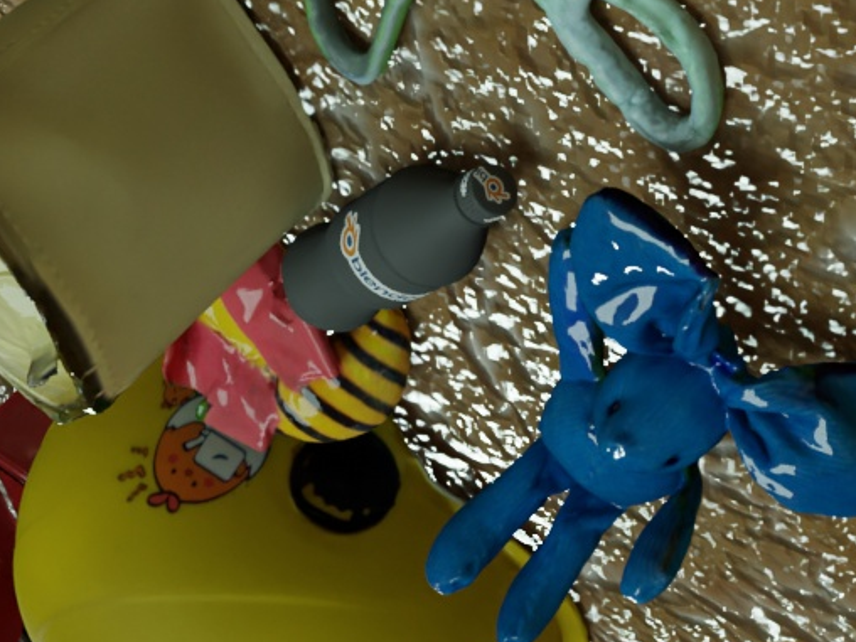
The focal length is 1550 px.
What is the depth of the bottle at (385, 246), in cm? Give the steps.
Edge pixels: (285, 290), (515, 185)
Real span ~ 7.5 cm
Apparent span = sqrt((515 - 285)**2 + (290 - 185)**2) = 253 px
Distance from the camera = focal length * real span / apparent span = 1550 * 7.5 / 253 = 45.9 cm
